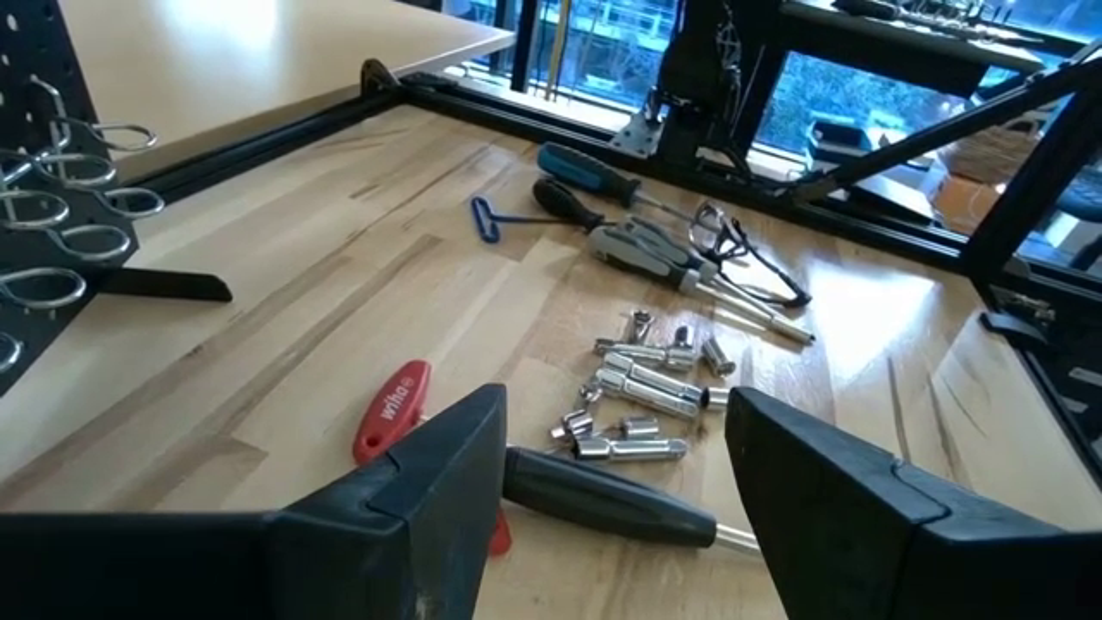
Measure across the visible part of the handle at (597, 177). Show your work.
Actual span ≈ 12.0 cm
Edges: (538, 152), (634, 193)
Span in the image = √((634 - 538)² + (193 - 152)²) = 104 px
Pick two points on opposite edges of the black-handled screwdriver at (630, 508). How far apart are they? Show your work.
Actual span ≈ 2.6 cm
Edges: (622, 535), (638, 484)
Span in the image = √((638 - 622)² + (535 - 484)²) = 53 px
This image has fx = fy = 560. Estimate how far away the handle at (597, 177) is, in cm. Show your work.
Distance from the camera = focal length × actual span / span in the image = 560 × 12.0 / 104 = 64.6 cm
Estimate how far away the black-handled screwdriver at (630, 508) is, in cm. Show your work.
Distance from the camera = focal length × actual span / span in the image = 560 × 2.6 / 53 = 27.5 cm
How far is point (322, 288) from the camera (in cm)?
40.5
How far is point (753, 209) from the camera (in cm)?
67.5
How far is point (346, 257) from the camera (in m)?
0.44
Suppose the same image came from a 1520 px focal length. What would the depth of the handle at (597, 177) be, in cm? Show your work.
Distance from the camera = focal length × actual span / span in the image = 1520 × 12.0 / 104 = 175.4 cm
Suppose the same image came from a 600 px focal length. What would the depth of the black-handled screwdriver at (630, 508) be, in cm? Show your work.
Distance from the camera = focal length × actual span / span in the image = 600 × 2.6 / 53 = 29.4 cm
